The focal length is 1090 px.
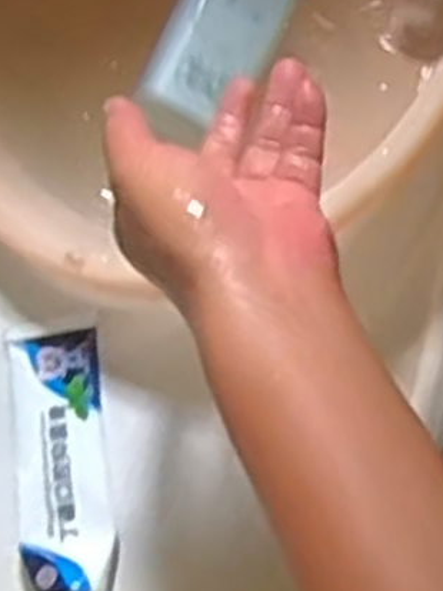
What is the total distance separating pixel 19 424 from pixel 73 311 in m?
0.07

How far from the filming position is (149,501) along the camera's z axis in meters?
0.62

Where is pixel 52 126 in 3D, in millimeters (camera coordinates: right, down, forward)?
(-103, -103, 668)

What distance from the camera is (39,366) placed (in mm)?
633

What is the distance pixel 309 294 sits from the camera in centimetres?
37.6

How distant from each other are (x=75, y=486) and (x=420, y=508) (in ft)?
1.05

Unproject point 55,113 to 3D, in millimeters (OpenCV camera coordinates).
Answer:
(-101, -111, 669)

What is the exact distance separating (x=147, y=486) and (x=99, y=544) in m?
0.04

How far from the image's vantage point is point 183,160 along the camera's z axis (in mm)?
403

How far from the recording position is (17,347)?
648mm

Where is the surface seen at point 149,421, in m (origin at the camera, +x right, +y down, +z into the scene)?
(-0.040, 0.070, 0.634)

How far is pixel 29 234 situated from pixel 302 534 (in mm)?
319

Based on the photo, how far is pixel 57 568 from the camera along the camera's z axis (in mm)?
600

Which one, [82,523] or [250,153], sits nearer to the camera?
[250,153]

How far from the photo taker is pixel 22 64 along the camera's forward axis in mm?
660

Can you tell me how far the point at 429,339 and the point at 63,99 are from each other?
26.5 cm

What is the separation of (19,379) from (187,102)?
0.601 feet

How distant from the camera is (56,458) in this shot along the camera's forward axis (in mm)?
622

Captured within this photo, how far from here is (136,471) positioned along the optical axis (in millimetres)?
625
